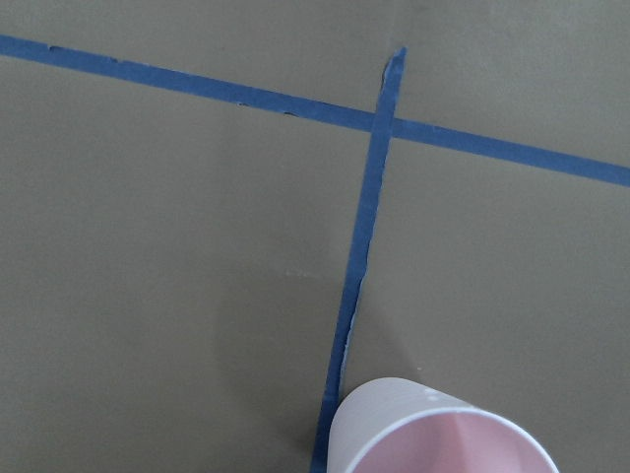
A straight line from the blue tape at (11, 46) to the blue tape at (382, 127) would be 7.2 inches long.
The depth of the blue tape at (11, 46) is 8.6 inches.
